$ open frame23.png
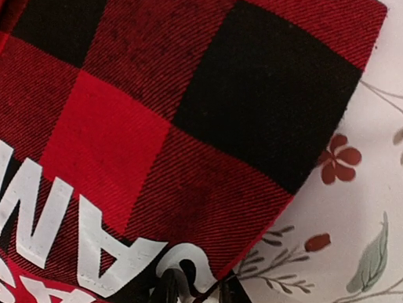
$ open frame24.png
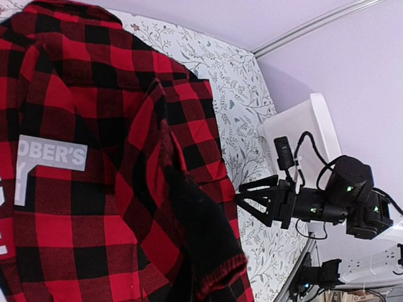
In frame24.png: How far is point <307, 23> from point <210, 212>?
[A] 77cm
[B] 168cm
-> A
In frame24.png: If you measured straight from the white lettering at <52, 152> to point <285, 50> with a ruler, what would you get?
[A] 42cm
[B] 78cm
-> B
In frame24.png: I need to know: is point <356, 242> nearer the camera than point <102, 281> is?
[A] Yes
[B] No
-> B
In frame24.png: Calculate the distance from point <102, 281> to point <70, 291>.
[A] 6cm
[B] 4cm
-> B
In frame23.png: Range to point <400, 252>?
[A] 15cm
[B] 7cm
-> B
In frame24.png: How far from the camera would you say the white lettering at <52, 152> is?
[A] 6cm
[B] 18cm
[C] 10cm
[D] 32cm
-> B
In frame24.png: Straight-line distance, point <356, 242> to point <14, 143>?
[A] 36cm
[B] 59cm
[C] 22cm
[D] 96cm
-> D
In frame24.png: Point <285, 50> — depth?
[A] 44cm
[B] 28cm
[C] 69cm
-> C
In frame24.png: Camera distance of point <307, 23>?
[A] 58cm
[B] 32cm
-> A
